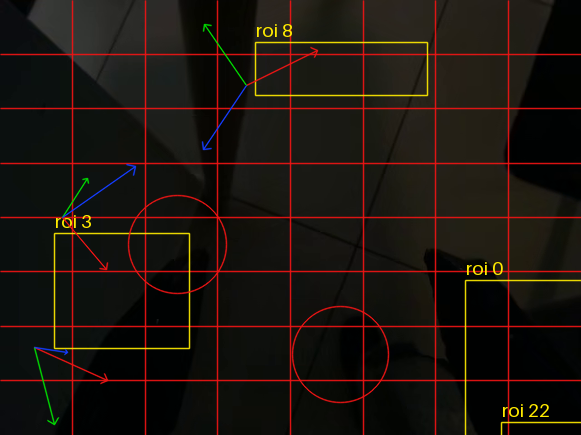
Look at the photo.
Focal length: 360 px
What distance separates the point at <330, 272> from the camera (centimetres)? 64.4 centimeters
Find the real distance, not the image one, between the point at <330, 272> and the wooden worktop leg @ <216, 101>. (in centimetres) 42.9 centimeters
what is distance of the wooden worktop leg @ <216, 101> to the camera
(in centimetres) 28.1 centimeters
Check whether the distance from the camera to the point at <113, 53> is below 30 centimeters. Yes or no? No
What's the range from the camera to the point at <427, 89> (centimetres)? 68.9 centimeters
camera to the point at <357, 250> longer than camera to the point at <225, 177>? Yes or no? Yes
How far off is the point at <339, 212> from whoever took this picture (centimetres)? 65.6 centimeters
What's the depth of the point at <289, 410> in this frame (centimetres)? 61.3 centimeters
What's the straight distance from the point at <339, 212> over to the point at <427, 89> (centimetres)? 29.5 centimeters
